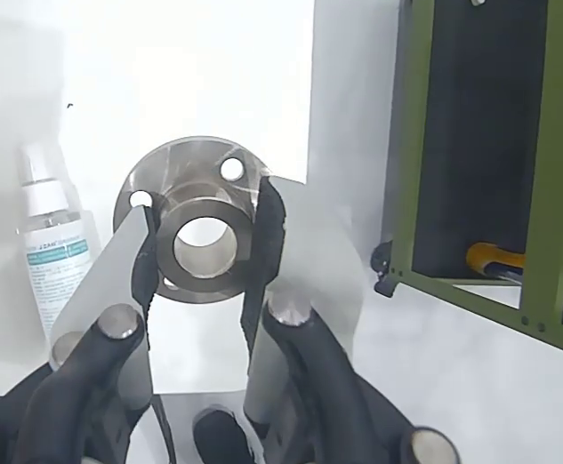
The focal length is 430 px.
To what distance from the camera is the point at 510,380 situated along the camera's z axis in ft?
3.959

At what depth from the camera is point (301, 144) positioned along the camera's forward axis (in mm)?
303

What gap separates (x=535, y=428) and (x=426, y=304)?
0.519 meters

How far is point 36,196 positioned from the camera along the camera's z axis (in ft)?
0.813

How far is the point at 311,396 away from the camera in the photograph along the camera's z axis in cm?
7.8

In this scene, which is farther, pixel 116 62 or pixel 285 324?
pixel 116 62

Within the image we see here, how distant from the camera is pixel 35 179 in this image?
0.260 meters

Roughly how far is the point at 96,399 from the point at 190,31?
26.0 centimetres

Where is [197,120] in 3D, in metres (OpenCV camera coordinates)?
(-0.059, -0.075, 0.283)

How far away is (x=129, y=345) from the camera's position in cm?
8.1

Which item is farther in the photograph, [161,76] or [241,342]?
[241,342]

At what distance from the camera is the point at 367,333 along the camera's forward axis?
3.527 feet

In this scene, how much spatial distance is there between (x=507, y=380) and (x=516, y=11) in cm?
89.4

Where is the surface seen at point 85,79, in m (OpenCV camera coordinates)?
(-0.130, -0.100, 0.260)

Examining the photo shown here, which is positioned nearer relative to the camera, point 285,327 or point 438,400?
point 285,327

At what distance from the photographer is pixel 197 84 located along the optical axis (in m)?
0.279

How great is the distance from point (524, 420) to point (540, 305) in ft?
2.731

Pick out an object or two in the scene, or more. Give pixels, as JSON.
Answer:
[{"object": "metal flange", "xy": [180, 176]}]
